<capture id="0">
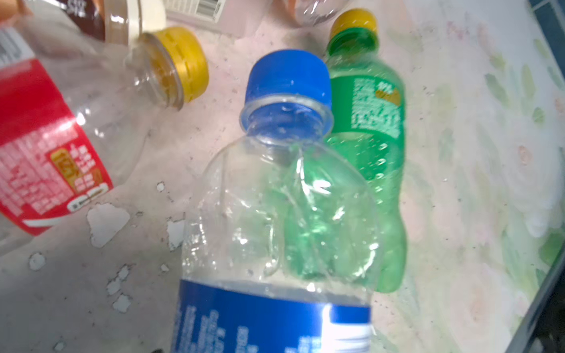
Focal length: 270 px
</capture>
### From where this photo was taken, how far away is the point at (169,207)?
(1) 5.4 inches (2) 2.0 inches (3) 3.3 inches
(1) 5.4 inches

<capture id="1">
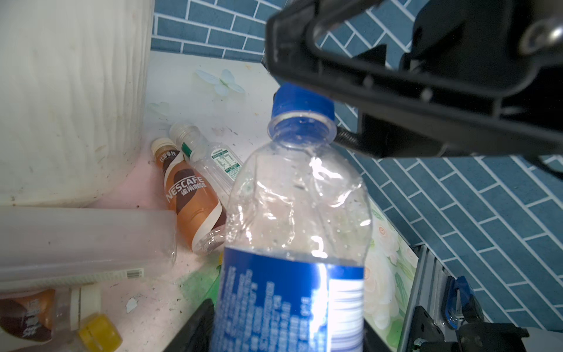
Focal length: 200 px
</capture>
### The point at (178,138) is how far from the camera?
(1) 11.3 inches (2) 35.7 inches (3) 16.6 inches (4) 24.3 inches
(1) 11.3 inches

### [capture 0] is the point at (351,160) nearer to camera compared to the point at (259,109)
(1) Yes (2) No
(2) No

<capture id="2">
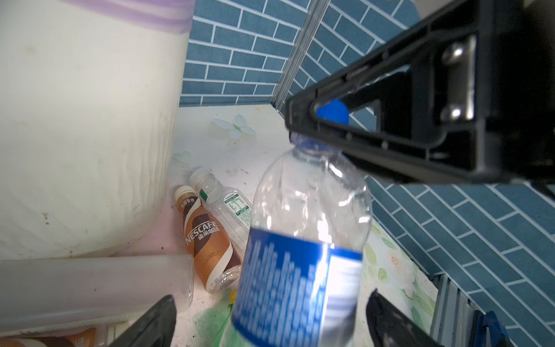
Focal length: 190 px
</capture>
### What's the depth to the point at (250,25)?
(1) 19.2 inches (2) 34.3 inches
(1) 19.2 inches

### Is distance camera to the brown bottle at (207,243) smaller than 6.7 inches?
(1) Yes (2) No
(2) No

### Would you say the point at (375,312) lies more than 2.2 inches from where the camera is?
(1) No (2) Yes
(2) Yes

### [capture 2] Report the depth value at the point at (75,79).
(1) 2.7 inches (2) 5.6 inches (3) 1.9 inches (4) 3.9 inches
(4) 3.9 inches

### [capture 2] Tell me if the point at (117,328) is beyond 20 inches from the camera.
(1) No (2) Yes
(1) No

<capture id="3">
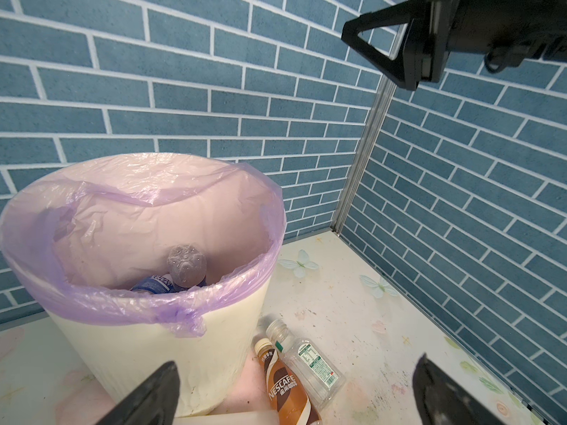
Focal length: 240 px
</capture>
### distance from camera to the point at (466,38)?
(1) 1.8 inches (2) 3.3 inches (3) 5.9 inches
(3) 5.9 inches

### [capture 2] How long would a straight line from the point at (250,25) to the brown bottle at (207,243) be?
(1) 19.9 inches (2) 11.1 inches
(1) 19.9 inches

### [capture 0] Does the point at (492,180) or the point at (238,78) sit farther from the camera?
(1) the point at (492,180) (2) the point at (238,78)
(1) the point at (492,180)

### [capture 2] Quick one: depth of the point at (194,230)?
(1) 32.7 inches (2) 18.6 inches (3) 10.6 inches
(3) 10.6 inches

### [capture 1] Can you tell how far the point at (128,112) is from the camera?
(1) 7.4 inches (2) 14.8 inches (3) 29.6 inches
(1) 7.4 inches

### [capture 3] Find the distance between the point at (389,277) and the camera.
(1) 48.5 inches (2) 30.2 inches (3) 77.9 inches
(2) 30.2 inches

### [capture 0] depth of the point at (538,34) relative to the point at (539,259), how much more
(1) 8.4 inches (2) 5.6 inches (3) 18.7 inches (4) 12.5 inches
(2) 5.6 inches

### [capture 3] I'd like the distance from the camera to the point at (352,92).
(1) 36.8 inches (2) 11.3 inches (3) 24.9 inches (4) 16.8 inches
(3) 24.9 inches

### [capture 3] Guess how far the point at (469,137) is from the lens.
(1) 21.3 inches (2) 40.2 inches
(1) 21.3 inches

